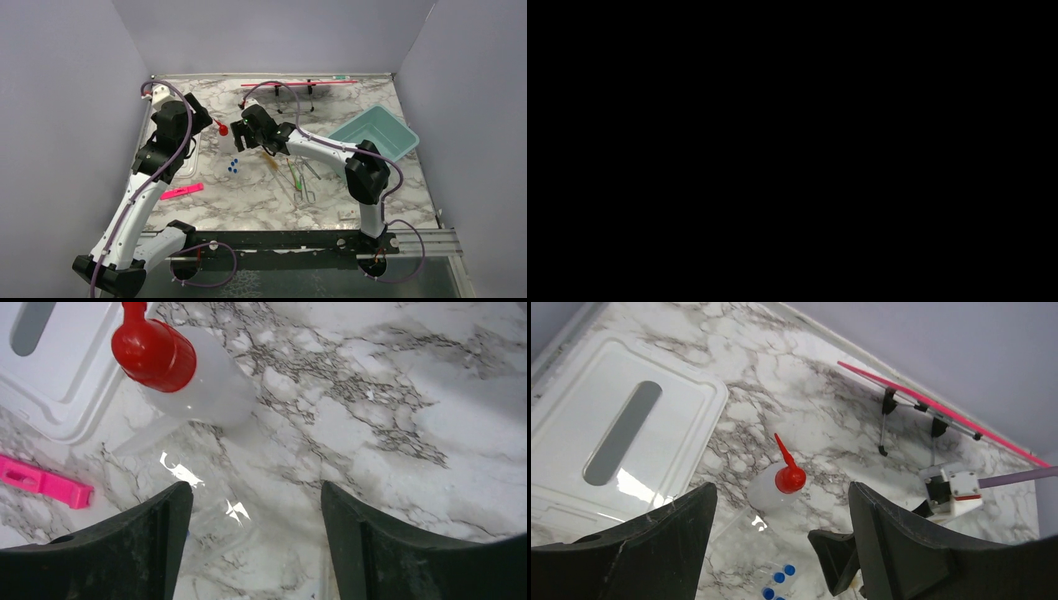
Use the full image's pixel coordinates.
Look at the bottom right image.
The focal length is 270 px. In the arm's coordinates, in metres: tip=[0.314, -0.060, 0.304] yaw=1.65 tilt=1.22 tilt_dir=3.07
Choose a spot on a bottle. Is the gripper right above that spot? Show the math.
Bottle: at (770, 491)
Going straight down, the gripper lands at: (713, 522)
Gap right in the image ≈ 0.055 m
Gap up in the image ≈ 0.035 m
Image right, in the arm's axes = (cos(yaw), sin(yaw)) = (cos(1.65), sin(1.65)) = (-0.079, 0.997)
Image up, in the arm's axes = (-sin(yaw), cos(yaw)) = (-0.997, -0.079)
Move = gap right × image right + gap up × image up = 0.055 × (-0.079, 0.997) + 0.035 × (-0.997, -0.079) = (-0.039, 0.052) m
Goal = tip + move = (0.314, -0.060) + (-0.039, 0.052) = (0.275, -0.008) m
Length of the move = √((-0.039)² + 0.052²) = 0.065 m
Lined up (within 0.02 m)? 0.065 ≥ 0.02, so no
